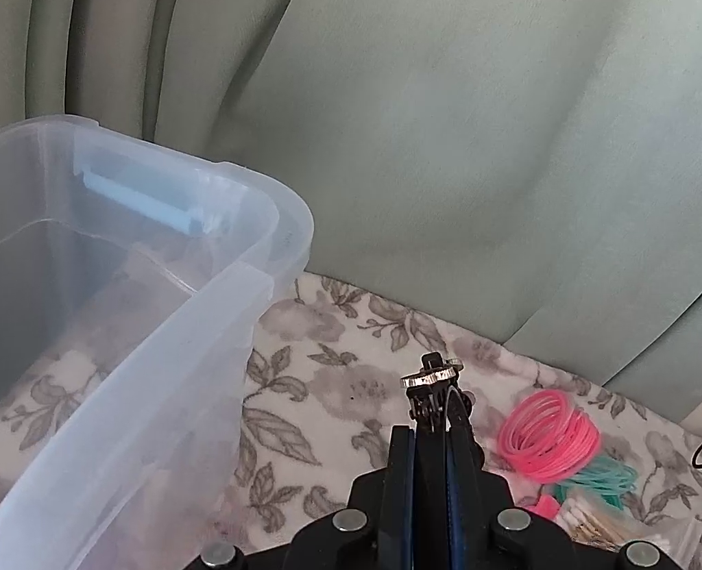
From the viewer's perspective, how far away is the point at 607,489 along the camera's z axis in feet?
0.848

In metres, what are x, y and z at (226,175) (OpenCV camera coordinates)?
(-0.051, -0.044, 0.160)

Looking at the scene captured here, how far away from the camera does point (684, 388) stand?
31.7 centimetres

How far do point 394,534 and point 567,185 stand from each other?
0.281 metres

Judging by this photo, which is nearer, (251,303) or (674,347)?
(251,303)

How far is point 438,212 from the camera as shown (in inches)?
12.15

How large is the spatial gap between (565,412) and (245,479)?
0.214 m

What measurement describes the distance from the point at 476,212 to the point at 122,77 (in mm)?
303

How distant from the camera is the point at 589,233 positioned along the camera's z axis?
274 mm

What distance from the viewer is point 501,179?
27.9 centimetres

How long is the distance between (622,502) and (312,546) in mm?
311

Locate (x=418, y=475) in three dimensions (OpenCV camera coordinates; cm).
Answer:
(1.6, 4.9, 9.9)

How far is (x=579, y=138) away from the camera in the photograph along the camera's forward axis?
251 mm

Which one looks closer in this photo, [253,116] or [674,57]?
[674,57]

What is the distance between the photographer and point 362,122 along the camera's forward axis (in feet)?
0.934

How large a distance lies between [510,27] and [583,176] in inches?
4.82

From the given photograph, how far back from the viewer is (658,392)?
1.081ft

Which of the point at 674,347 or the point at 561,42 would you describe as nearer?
the point at 561,42

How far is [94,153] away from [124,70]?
14.4 cm

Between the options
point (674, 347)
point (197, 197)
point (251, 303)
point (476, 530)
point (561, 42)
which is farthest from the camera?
point (674, 347)

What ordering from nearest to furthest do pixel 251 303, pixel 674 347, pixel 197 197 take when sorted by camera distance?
pixel 251 303, pixel 197 197, pixel 674 347

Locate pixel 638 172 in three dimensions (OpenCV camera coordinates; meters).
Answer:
(0.190, -0.083, 0.231)

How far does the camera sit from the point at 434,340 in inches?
14.01
